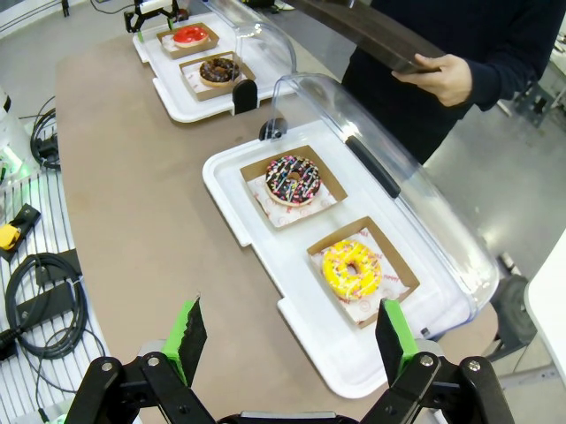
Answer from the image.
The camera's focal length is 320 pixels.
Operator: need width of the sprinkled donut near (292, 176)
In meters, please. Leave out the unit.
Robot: 0.090
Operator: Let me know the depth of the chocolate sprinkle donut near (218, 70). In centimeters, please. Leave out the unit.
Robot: 66.8
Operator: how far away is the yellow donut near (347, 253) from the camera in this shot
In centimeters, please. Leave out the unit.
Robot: 46.7
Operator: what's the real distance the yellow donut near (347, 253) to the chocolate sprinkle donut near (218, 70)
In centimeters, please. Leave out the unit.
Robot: 50.2
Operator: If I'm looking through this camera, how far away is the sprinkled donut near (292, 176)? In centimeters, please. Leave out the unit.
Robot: 53.0
